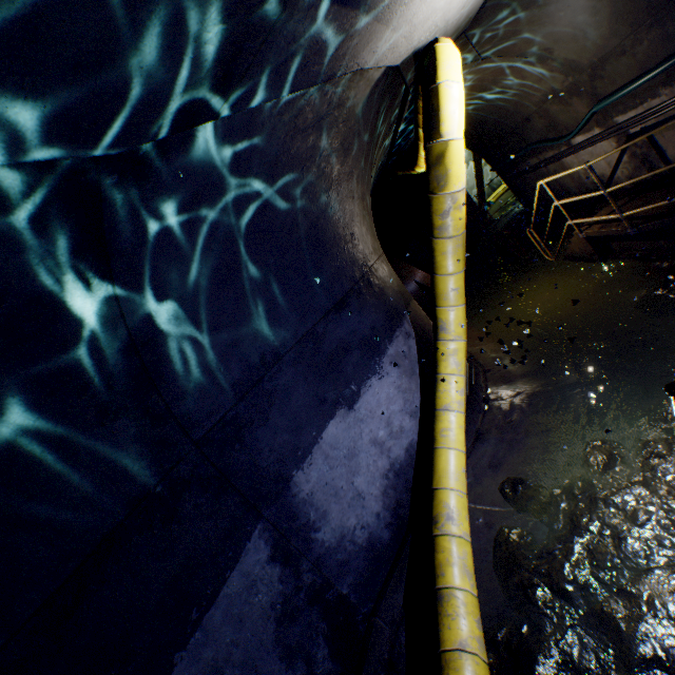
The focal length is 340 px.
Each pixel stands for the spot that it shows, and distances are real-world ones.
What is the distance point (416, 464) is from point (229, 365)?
2.72 metres

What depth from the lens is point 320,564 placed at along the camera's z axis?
3.35m

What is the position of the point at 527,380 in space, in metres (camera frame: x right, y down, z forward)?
(3.06, 0.69, 5.42)

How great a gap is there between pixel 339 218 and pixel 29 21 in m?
3.43

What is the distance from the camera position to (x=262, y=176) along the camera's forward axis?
10.0ft

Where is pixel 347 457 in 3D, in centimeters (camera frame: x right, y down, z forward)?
(12, 138, 389)

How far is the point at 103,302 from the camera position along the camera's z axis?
229cm

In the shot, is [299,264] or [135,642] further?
[299,264]

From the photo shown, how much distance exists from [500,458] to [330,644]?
285 cm

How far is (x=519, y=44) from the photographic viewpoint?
546cm

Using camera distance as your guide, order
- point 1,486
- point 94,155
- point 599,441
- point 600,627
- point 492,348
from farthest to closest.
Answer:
1. point 492,348
2. point 599,441
3. point 600,627
4. point 1,486
5. point 94,155

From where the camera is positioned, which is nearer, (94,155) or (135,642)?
(94,155)

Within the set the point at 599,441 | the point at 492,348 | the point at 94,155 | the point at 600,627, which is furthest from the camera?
the point at 492,348

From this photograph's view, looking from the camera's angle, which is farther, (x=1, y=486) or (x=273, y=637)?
(x=273, y=637)

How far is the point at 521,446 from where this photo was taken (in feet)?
14.5

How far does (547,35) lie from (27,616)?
859cm

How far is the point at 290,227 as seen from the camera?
364 centimetres

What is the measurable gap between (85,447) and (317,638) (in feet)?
8.48

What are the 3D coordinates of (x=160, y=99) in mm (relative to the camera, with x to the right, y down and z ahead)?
(-886, -1193, 1693)

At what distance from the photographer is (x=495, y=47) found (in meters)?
5.52

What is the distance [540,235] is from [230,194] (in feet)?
32.6

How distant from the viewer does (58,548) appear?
2.11m

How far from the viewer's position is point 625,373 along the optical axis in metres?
4.45
